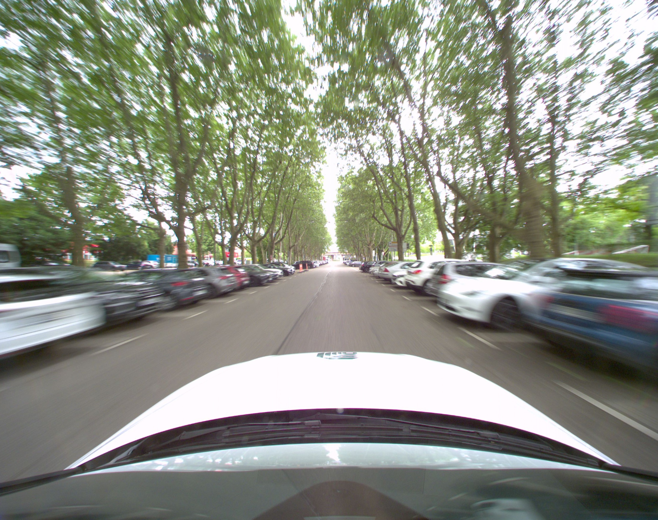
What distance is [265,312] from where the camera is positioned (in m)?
7.08

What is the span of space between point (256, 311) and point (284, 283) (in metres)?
9.84

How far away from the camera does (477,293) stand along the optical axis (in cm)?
543

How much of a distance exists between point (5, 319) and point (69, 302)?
0.78m

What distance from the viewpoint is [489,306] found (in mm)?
5355

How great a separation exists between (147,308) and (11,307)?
2.94m

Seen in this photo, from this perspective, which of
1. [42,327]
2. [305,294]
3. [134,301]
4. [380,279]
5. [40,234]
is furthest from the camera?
[40,234]

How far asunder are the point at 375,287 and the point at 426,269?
3.35m

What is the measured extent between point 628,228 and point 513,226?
133ft

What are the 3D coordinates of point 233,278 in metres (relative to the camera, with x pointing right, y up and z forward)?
(-4.76, -0.95, 11.74)

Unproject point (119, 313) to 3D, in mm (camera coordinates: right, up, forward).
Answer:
(-4898, -1248, 5628)

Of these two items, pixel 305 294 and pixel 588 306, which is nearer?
pixel 588 306

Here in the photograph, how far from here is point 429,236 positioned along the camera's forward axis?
2339 inches

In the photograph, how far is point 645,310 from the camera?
303cm

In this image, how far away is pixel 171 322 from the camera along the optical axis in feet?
20.9

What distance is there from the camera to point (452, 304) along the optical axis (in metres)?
5.97

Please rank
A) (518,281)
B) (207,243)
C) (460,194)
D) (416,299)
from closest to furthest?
(518,281), (416,299), (460,194), (207,243)

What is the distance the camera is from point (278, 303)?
8.77 metres

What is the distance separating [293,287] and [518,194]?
11.5 m

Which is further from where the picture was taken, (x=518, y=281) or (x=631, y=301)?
(x=518, y=281)

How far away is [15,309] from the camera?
3.46m

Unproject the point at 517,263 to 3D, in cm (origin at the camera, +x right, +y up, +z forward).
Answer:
(453, -11, 606)
